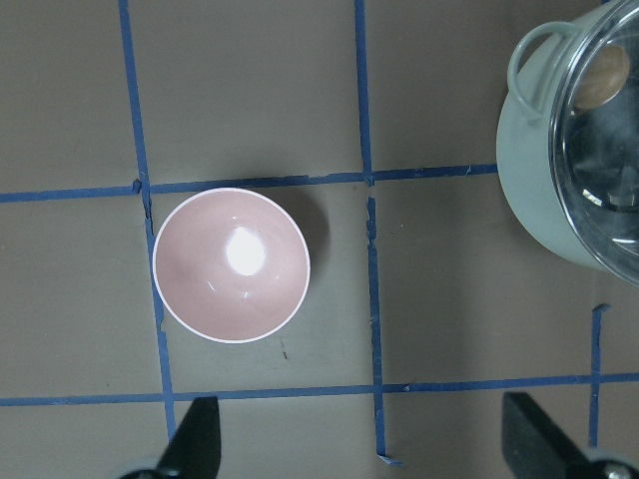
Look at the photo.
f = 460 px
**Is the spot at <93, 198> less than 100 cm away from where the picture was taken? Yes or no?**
Yes

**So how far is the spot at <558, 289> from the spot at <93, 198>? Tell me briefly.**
About 51.3 cm, straight-line.

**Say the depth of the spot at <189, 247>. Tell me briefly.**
47.7 cm from the camera.

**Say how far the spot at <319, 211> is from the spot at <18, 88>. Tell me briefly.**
I get 34.4 cm.

